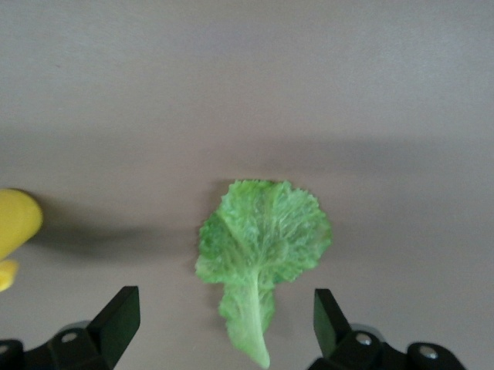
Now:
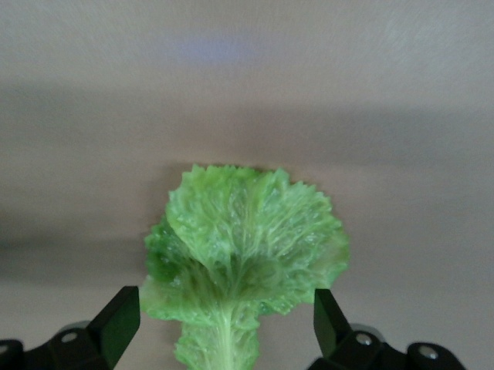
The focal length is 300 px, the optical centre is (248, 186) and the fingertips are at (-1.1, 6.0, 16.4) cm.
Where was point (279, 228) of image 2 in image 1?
[286, 218]
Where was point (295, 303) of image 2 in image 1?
[298, 272]
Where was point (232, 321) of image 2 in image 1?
[258, 282]
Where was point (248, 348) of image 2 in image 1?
[267, 304]
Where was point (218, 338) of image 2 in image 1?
[249, 294]
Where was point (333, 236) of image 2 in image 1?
[320, 223]
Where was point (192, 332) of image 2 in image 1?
[231, 291]
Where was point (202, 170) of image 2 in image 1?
[240, 183]
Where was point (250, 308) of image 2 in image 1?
[269, 275]
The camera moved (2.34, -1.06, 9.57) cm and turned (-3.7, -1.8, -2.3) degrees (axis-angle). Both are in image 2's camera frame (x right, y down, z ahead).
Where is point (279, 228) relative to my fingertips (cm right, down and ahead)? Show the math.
Match in image 1: (286, 218)
Lens distortion: small
Without the rotation = (286, 218) rotated by (3.7, 1.8, 2.3) degrees = (294, 200)
Disparity in y = 200 - 228 = -28 px
Pixels from centre = 200 - 186 = 14 px
Depth = (focal length * move down - pixels from centre * move ahead) / disparity = (300 * (-1.06) - 14 * 9.57) / (-28) = (-318 - 133.98) / (-28) = -451.98 / (-28) = 16.1 cm
Right of the camera = (x - centre x) * depth / focal length = (279 - 248) * 16.1 / 300 = 1.7 cm
Down from the camera = (y - centre y) * depth / focal length = (228 - 186) * 16.1 / 300 = 2.3 cm
Offset = (right, down, depth) - fingertips = (1.7, 2.3, 16.1) - (-1.1, 6.0, 16.4) = (2.8, -3.7, -0.3) cm
Between the fingers? no
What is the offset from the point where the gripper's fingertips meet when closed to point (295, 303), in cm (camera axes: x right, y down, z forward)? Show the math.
Match in image 1: (298, 272)
Lens distortion: small
Without the rotation = (298, 272) rotated by (3.7, 1.8, 2.3) degrees = (304, 254)
Disparity in y = 254 - 303 = -49 px
Pixels from centre = 254 - 186 = 68 px
Depth = (focal length * move down - pixels from centre * move ahead) / disparity = (300 * (-1.06) - 68 * 9.57) / (-49) = (-318 - 650.76) / (-49) = -968.76 / (-49) = 19.8 cm
Right of the camera = (x - centre x) * depth / focal length = (295 - 248) * 19.8 / 300 = 3.1 cm
Down from the camera = (y - centre y) * depth / focal length = (303 - 186) * 19.8 / 300 = 7.7 cm
Offset = (right, down, depth) - fingertips = (3.1, 7.7, 19.8) - (-1.1, 6.0, 16.4) = (4.2, 1.7, 3.4) cm
Between the fingers? no
